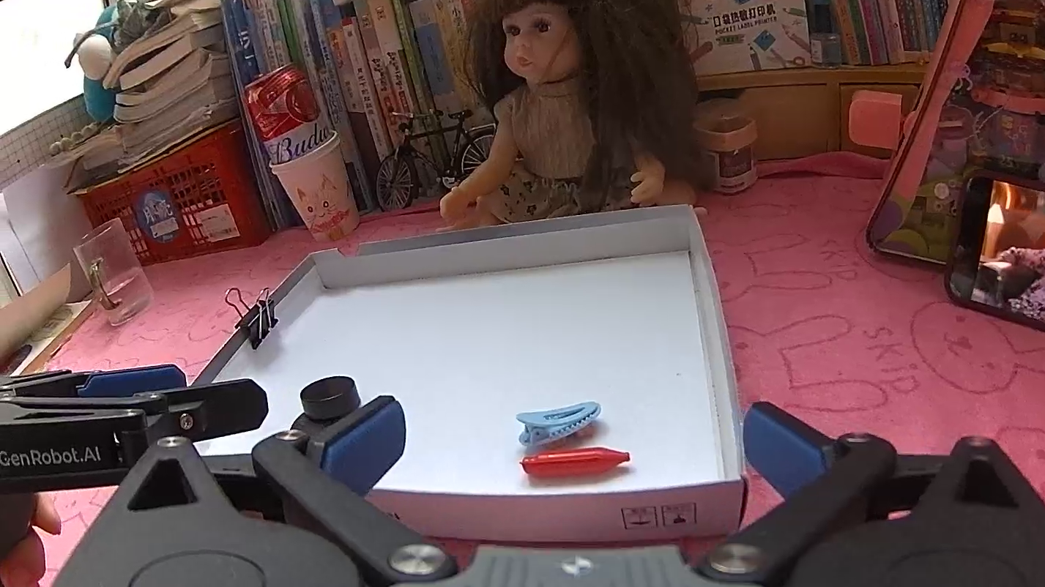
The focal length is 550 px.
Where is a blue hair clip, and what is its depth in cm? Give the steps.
Pixel: (543, 424)
Edges: (524, 430), (597, 418)
Size in pixels = sqrt((597 - 524)^2 + (430 - 418)^2) = 74 px
Real size ≈ 3.4 cm
Depth = focal length * real size / size in pixels = 550 * 3.4 / 74 = 25.3 cm
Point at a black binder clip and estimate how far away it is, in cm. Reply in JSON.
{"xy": [258, 318], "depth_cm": 33.2}
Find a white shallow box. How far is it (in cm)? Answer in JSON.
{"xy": [485, 325], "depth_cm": 33.8}
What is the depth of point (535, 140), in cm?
43.6
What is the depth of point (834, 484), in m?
0.07
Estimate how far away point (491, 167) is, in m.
0.45
